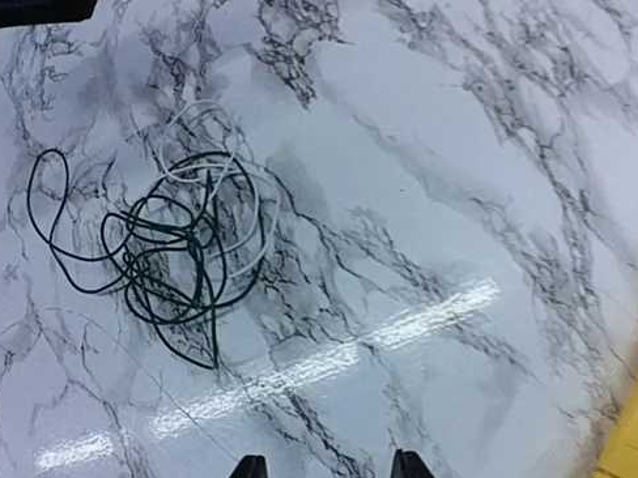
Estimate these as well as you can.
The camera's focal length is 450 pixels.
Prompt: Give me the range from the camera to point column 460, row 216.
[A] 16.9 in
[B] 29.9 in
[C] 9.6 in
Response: [C]

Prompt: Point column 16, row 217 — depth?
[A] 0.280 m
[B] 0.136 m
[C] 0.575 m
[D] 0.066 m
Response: [A]

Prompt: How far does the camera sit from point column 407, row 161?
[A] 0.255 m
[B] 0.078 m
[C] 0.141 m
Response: [A]

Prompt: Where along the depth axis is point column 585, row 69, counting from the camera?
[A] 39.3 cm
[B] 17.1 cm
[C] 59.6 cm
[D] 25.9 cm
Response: [D]

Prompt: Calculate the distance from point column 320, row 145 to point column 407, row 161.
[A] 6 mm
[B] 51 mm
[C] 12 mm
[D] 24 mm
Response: [B]

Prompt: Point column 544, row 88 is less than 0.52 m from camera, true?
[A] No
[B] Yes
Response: [B]

